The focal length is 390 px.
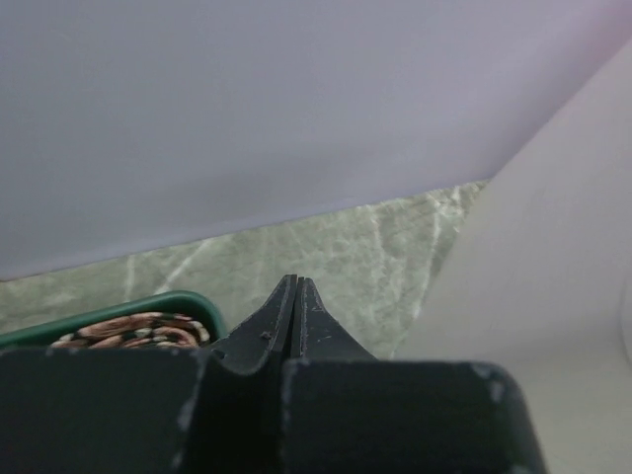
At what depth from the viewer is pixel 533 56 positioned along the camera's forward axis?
0.922 ft

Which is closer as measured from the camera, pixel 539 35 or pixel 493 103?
pixel 539 35

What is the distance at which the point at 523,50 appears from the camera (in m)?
0.273

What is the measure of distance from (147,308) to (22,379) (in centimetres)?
22.3

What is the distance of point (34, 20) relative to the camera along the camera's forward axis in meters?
0.163

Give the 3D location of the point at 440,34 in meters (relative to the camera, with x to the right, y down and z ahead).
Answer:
(0.078, -0.127, 0.237)

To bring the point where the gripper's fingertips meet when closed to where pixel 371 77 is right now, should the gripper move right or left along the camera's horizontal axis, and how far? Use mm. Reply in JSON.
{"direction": "right", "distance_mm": 43}

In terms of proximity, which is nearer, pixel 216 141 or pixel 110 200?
pixel 216 141

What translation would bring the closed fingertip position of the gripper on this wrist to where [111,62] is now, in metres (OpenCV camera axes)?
(-0.095, -0.105, 0.040)

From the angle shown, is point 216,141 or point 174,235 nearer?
point 216,141

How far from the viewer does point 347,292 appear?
34.8 cm

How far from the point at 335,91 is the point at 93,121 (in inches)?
5.77

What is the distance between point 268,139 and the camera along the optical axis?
27.4cm

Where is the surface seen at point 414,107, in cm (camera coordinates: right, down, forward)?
(7.6, -10.0, 29.2)

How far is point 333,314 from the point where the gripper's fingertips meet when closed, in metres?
0.196

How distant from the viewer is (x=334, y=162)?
0.322m

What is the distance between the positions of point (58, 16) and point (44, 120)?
64 mm

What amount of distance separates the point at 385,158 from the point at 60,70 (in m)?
0.241

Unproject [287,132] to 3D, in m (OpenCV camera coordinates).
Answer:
(-0.019, -0.076, 0.274)

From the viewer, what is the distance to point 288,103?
0.249 metres

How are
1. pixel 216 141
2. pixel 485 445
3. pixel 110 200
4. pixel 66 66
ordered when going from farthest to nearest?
1. pixel 110 200
2. pixel 216 141
3. pixel 66 66
4. pixel 485 445

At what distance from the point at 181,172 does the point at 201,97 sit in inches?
2.75

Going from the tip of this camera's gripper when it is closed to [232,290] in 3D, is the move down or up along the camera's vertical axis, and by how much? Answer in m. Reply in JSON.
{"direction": "down", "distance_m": 0.027}

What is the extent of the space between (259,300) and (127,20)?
0.224 metres

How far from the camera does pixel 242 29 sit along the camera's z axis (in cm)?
19.4

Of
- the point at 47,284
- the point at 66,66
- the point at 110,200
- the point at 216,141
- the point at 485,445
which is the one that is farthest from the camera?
the point at 47,284

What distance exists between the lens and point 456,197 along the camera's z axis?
0.412m
